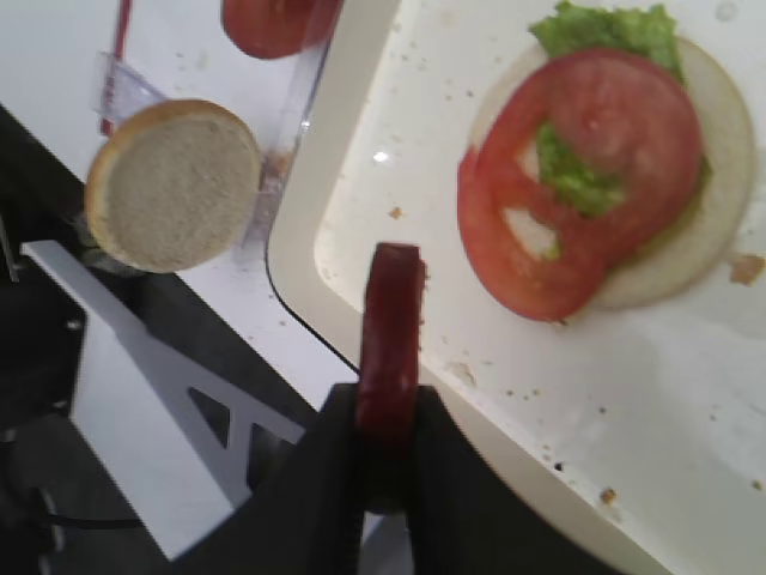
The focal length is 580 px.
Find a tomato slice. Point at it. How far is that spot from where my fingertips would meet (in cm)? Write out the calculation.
Where the fingertips would meet: at (385, 431), depth ~ 11.9 cm
Tomato slice: at (615, 107), depth ~ 17.9 cm
Forward = object depth - fingertip depth = 17.9 - 11.9 = 6.0 cm
Right of the fingertips ~ 7.0 cm
Down from the fingertips ~ -8.2 cm
Straight-line distance = sqrt(forward**2 + right**2 + down**2) = sqrt(6.0**2 + 7.0**2 + (-8.2)**2) = 12.3 cm
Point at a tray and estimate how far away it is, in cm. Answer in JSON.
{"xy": [644, 400], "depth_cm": 21.4}
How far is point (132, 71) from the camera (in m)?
0.358
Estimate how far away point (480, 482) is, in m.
0.082
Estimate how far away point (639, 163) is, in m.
0.179
